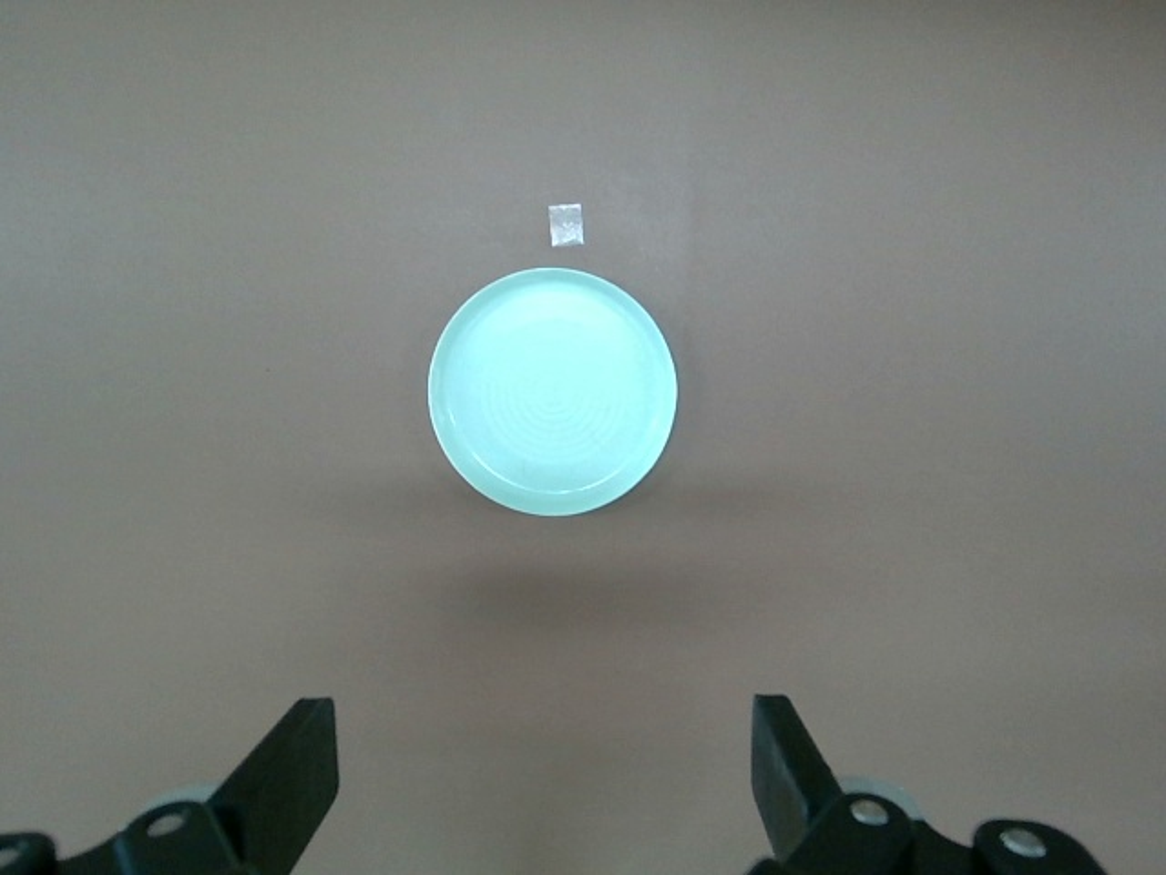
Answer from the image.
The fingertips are 386mm off the work surface.
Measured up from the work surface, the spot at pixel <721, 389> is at 0mm.
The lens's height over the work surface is 538mm.
